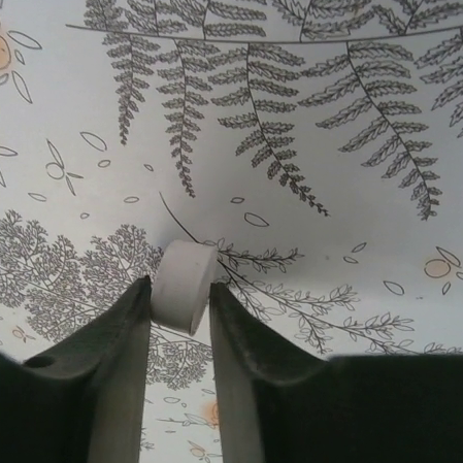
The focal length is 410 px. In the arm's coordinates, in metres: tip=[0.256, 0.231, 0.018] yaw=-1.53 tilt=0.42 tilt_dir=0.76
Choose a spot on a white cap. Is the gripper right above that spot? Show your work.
White cap: at (185, 286)
Going straight down, the gripper lands at: (179, 288)
Offset right in the image ~ 0.005 m
Offset up in the image ~ 0.011 m
Image right, in the arm's axes = (cos(yaw), sin(yaw)) = (cos(-1.53), sin(-1.53)) = (0.041, -0.999)
Image up, in the arm's axes = (-sin(yaw), cos(yaw)) = (0.999, 0.041)
Move = offset right * image right + offset up * image up = 0.005 * (0.041, -0.999) + 0.011 * (0.999, 0.041) = (0.011, -0.005) m
Goal = tip + move = (0.256, 0.231) + (0.011, -0.005) = (0.267, 0.226) m
Distance to move = sqrt(0.011**2 + (-0.005)**2) = 0.012 m
Lined up (within 0.02 m)? 0.012 < 0.02, so yes
